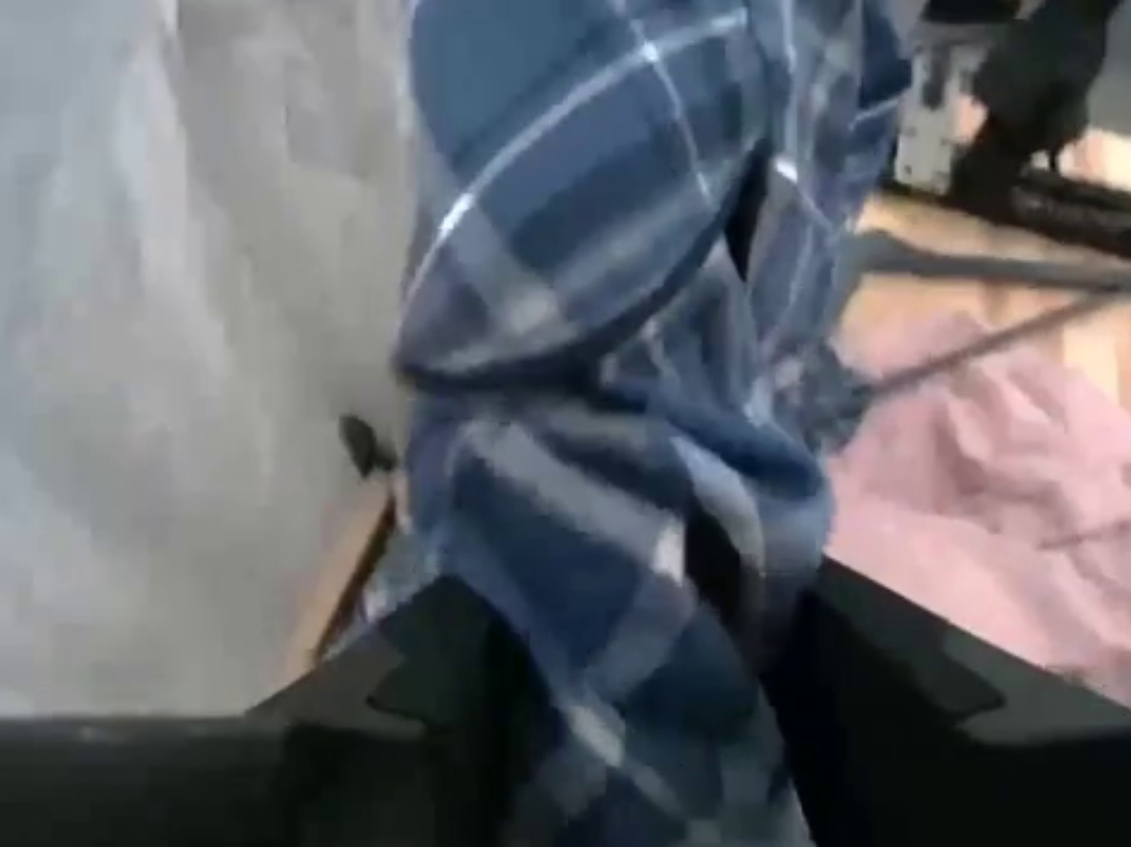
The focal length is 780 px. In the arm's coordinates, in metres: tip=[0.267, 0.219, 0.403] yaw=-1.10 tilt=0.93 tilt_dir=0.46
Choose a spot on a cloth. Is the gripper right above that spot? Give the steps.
Cloth: pixel (623, 371)
Where the gripper would land: (645, 571)
Error right in the picture ~ -0.005 m
Error up in the picture ~ 0.007 m
Picture right, in the arm's axes = (cos(yaw), sin(yaw)) = (cos(-1.10), sin(-1.10)) = (0.454, -0.891)
Picture up, in the arm's axes = (-sin(yaw), cos(yaw)) = (0.891, 0.454)
Move = error right * picture right + error up * picture up = -0.005 * (0.454, -0.891) + 0.007 * (0.891, 0.454) = (0.004, 0.008) m
New position = tip + move = (0.267, 0.219) + (0.004, 0.008) = (0.271, 0.227) m
Distance to move = sqrt(0.004**2 + 0.008**2) = 0.009 m
Lined up (within 0.02 m)? 0.009 < 0.02, so yes
